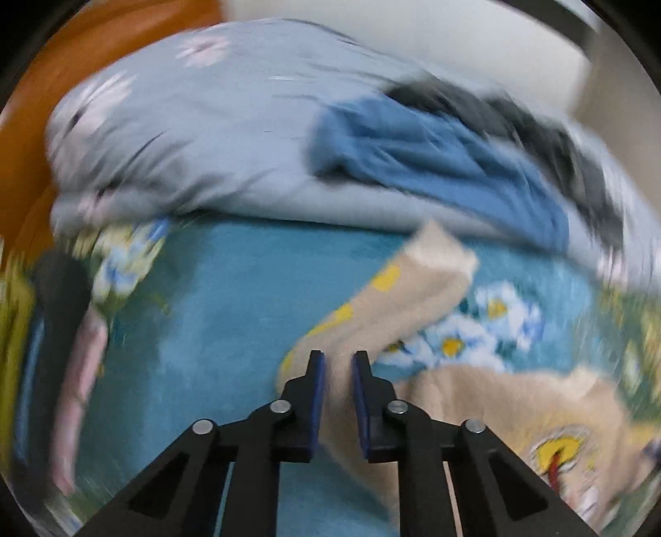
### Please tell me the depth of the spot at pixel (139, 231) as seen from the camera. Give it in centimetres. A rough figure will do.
32 centimetres

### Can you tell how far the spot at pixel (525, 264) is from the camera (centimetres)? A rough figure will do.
27 centimetres

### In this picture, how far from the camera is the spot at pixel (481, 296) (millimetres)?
254 millimetres

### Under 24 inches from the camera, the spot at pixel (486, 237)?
yes

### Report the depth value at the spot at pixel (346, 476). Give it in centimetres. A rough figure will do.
18 centimetres

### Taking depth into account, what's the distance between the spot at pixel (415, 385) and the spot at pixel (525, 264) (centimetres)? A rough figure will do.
24 centimetres

